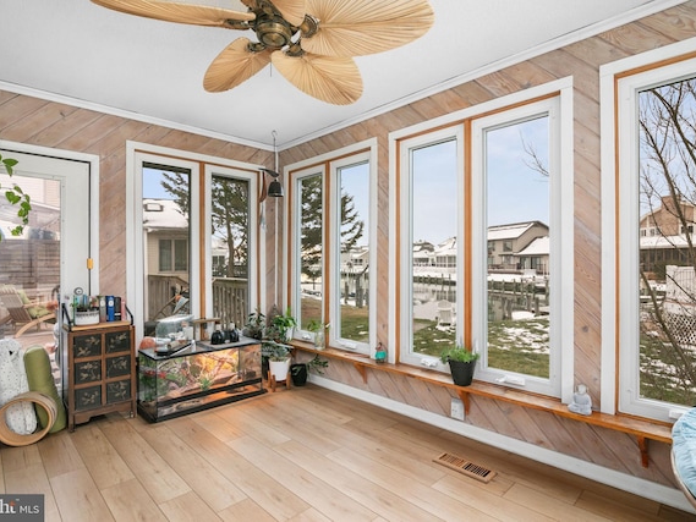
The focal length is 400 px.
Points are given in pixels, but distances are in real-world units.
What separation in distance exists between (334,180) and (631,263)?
2662mm

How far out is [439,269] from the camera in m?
3.19

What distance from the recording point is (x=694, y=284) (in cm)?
211

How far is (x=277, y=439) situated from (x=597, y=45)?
3274 millimetres

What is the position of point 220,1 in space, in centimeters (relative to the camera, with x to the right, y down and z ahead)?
(-67, -137, 211)

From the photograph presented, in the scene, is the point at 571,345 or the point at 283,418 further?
the point at 283,418

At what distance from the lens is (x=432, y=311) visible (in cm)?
323

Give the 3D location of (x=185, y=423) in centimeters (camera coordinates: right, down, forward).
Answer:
(-128, 128, 315)

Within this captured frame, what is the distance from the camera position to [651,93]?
7.31ft

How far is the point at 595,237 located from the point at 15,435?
3.99 metres

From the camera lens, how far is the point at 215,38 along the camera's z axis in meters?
2.45

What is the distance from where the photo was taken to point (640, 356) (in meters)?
2.24

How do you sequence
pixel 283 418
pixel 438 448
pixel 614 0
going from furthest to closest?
pixel 283 418
pixel 438 448
pixel 614 0

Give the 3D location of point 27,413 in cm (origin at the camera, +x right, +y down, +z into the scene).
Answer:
(-225, 107, 281)

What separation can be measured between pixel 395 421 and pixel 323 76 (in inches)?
101

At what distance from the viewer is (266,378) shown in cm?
420

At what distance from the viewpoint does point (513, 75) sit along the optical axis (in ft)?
8.79

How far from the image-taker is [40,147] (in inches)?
126

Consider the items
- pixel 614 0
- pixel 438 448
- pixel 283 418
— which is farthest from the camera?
pixel 283 418

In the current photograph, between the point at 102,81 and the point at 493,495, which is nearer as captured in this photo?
the point at 493,495

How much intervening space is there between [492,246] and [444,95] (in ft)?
4.01

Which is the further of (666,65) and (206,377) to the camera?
(206,377)

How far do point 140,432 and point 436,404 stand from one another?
2.25m
